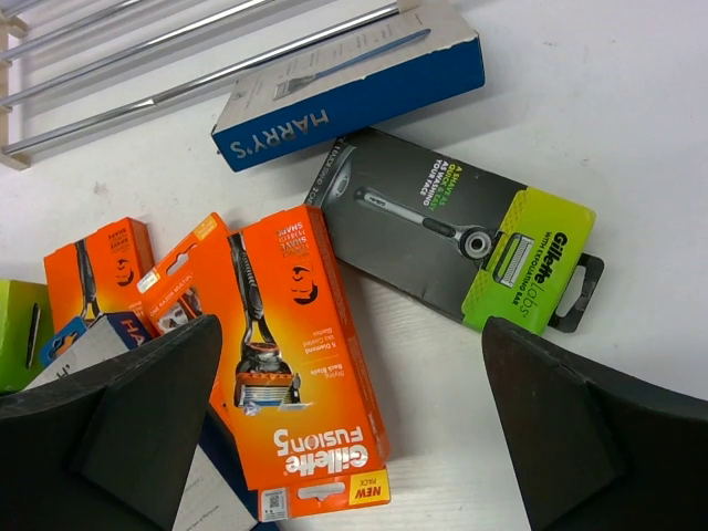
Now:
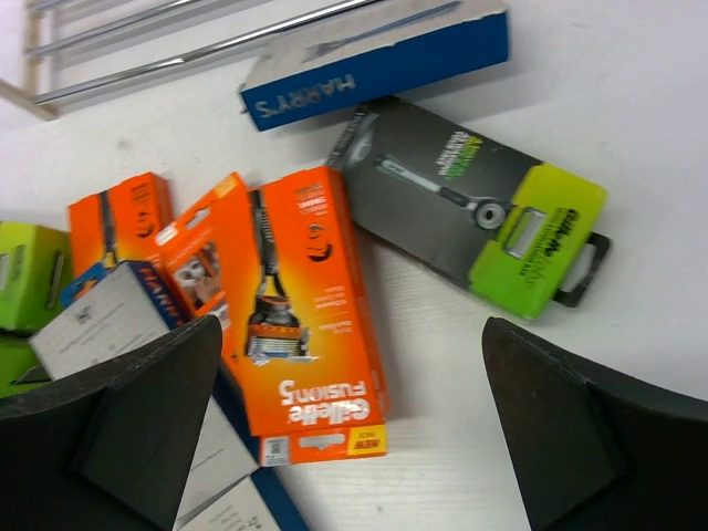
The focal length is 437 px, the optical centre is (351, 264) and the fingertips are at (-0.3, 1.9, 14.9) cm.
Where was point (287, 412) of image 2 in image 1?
[283, 463]
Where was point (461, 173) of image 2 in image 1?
[445, 202]
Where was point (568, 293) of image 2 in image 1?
[563, 318]
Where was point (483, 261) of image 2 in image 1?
[475, 292]
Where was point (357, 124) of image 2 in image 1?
[335, 158]
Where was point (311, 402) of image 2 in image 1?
[308, 451]
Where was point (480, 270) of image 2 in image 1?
[473, 301]
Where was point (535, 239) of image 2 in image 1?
[526, 266]
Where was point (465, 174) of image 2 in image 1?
[448, 203]
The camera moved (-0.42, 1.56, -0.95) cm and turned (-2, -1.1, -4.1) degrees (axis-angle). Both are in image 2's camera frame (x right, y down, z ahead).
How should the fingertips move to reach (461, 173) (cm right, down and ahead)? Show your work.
Same point in image 1: (445, 202)
Lens distortion: small
Without the rotation = (445, 202) rotated by (2, 1.1, 4.1) degrees = (459, 193)
Shift in y = 193 - 173 = 20 px
Pixels from centre = 193 - 264 = -71 px
Depth = (focal length × move down - pixels from centre × move ahead) / shift = (437 × 1.56 - (-71) × (-0.95)) / 20 = (681.72 - 67.45) / 20 = 614.27 / 20 = 30.7 cm
Right of the camera = (x - centre x) × depth / focal length = (461 - 351) × 30.7 / 437 = 7.7 cm
Down from the camera = (y - centre y) × depth / focal length = (173 - 264) × 30.7 / 437 = -6.4 cm
Offset = (right, down, depth) - fingertips = (7.7, -6.4, 30.7) - (-0.3, 1.9, 14.9) = (8.0, -8.3, 15.8) cm
Between the fingers? no
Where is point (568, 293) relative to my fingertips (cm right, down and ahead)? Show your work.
Same point in image 1: (563, 318)
Lens distortion: small
Without the rotation = (563, 318) rotated by (2, 1.1, 4.1) degrees = (569, 318)
Shift in y = 318 - 293 = 25 px
Pixels from centre = 318 - 264 = 54 px
Depth = (focal length × move down - pixels from centre × move ahead) / shift = (437 × 1.56 - 54 × (-0.95)) / 25 = (681.72 - (-51.3)) / 25 = 733.02 / 25 = 29.3 cm
Right of the camera = (x - centre x) × depth / focal length = (568 - 351) × 29.3 / 437 = 14.5 cm
Down from the camera = (y - centre y) × depth / focal length = (293 - 264) × 29.3 / 437 = 1.9 cm
Offset = (right, down, depth) - fingertips = (14.5, 1.9, 29.3) - (-0.3, 1.9, 14.9) = (14.8, 0.0, 14.4) cm
Between the fingers? no
